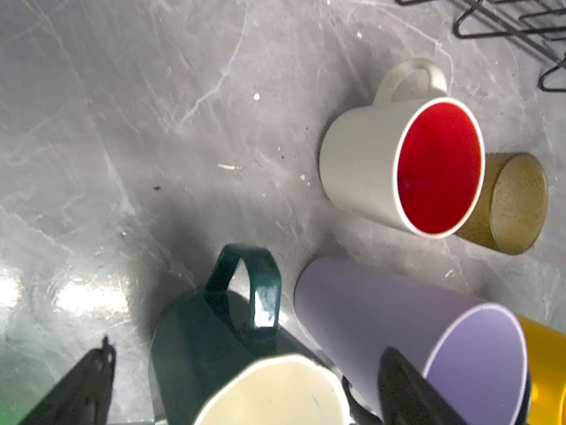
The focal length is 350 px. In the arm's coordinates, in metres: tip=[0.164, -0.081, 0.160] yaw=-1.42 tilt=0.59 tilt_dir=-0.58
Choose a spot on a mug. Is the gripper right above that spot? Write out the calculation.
Mug: pixel (378, 140)
Spot straight below the gripper: (147, 241)
Error right in the picture ≈ 0.135 m
Error up in the picture ≈ 0.062 m
Picture right, in the arm's axes = (cos(yaw), sin(yaw)) = (cos(-1.42), sin(-1.42)) = (0.150, -0.989)
Picture up, in the arm's axes = (-sin(yaw), cos(yaw)) = (0.989, 0.150)
Move = error right · picture right + error up · picture up = 0.135 · (0.150, -0.989) + 0.062 · (0.989, 0.150) = (0.082, -0.124) m
New position = tip + move = (0.164, -0.081) + (0.082, -0.124) = (0.246, -0.205) m
Distance to move = √(0.082² + (-0.124)²) = 0.149 m
Lined up (within 0.02 m)? 0.149 ≥ 0.02, so no
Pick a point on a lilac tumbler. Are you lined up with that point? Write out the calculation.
Lilac tumbler: pixel (364, 310)
Spot straight below the gripper: (147, 241)
Error right in the picture ≈ 0.117 m
Error up in the picture ≈ -0.036 m
Picture right, in the arm's axes = (cos(yaw), sin(yaw)) = (cos(-1.42), sin(-1.42)) = (0.150, -0.989)
Picture up, in the arm's axes = (-sin(yaw), cos(yaw)) = (0.989, 0.150)
Move = error right · picture right + error up · picture up = 0.117 · (0.150, -0.989) + (-0.036) · (0.989, 0.150) = (-0.018, -0.121) m
New position = tip + move = (0.164, -0.081) + (-0.018, -0.121) = (0.146, -0.202) m
Distance to move = √((-0.018)² + (-0.121)²) = 0.122 m
Lined up (within 0.02 m)? 0.122 ≥ 0.02, so no
